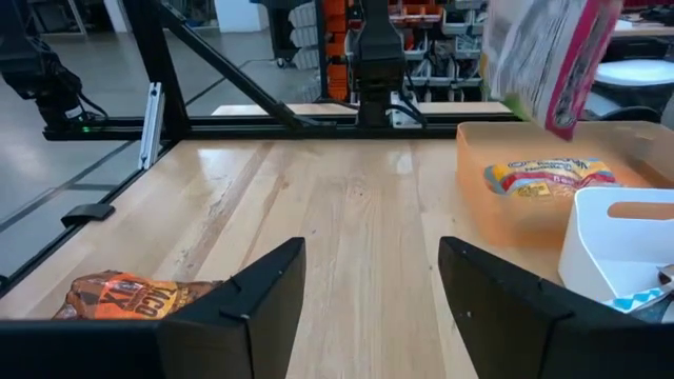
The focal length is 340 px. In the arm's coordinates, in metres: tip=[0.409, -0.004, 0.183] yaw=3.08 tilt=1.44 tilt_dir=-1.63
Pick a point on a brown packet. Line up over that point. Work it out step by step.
Brown packet: at (108, 295)
Spot straight below the gripper: below the image
Offset right in the image ≈ -0.217 m
Offset up in the image ≈ 0.128 m
Image right, in the arm's axes = (cos(yaw), sin(yaw)) = (cos(3.08), sin(3.08)) = (-0.998, 0.062)
Image up, in the arm's axes = (-sin(yaw), cos(yaw)) = (-0.062, -0.998)
Move = offset right × image right + offset up × image up = -0.217 × (-0.998, 0.062) + 0.128 × (-0.062, -0.998) = (0.209, -0.141) m
New position = tip + move = (0.409, -0.004) + (0.209, -0.141) = (0.618, -0.145) m
Length of the move = √(0.209² + (-0.141)²) = 0.252 m
Already lined up (within 0.02 m)? 0.252 ≥ 0.02, so no
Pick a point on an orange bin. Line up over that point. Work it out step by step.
Orange bin: at (518, 221)
Spot straight below the gripper: below the image
Offset right in the image ≈ 0.161 m
Offset up in the image ≈ 0.194 m
Image right, in the arm's axes = (cos(yaw), sin(yaw)) = (cos(3.08), sin(3.08)) = (-0.998, 0.062)
Image up, in the arm's axes = (-sin(yaw), cos(yaw)) = (-0.062, -0.998)
Move = offset right × image right + offset up × image up = 0.161 × (-0.998, 0.062) + 0.194 × (-0.062, -0.998) = (-0.173, -0.184) m
New position = tip + move = (0.409, -0.004) + (-0.173, -0.184) = (0.236, -0.188) m
Length of the move = √((-0.173)² + (-0.184)²) = 0.253 m
Already lined up (within 0.02 m)? 0.253 ≥ 0.02, so no
